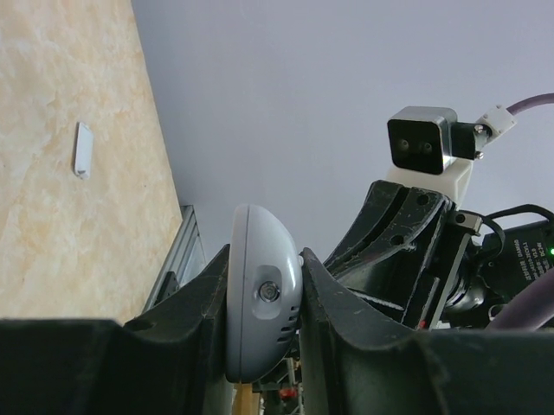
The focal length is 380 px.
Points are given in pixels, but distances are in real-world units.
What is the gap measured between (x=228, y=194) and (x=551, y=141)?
2.171 ft

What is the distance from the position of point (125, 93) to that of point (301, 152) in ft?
1.174

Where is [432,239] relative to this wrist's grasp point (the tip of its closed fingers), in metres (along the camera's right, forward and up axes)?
(0.103, 0.091, -0.001)

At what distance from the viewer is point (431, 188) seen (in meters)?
0.263

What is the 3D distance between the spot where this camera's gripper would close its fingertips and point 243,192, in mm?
661

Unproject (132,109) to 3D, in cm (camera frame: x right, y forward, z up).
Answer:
(-21.6, 54.8, 14.6)

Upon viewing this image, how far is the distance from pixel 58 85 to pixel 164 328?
38.6 centimetres

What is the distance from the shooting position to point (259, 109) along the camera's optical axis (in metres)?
0.719

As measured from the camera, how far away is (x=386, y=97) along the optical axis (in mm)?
706

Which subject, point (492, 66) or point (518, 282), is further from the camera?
point (492, 66)

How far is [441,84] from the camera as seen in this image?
695 mm

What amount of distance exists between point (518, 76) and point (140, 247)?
72.3 cm

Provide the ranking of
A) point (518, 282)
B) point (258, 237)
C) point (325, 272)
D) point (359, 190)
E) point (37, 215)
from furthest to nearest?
point (359, 190), point (37, 215), point (518, 282), point (325, 272), point (258, 237)

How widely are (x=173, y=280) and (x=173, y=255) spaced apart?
0.054m

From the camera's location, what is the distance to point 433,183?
262mm

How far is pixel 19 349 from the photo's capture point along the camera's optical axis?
0.102 ft

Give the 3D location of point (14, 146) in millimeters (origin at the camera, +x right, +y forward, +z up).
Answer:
(-218, 301, 51)

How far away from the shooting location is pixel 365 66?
2.233ft

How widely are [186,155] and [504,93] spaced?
0.622 meters

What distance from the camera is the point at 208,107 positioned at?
71.6cm

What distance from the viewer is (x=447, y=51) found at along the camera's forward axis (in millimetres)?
668

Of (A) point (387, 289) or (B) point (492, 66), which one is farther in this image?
(B) point (492, 66)

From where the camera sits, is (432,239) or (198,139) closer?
(432,239)

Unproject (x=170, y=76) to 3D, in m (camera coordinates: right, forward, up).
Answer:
(-0.198, 0.688, 0.244)

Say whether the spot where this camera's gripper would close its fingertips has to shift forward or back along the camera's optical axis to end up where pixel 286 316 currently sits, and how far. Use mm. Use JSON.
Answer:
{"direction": "back", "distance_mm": 55}

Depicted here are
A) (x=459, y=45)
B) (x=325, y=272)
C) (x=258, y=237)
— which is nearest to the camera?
(x=258, y=237)

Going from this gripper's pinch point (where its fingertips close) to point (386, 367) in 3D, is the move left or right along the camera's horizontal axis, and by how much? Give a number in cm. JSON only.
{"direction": "right", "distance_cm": 1.7}
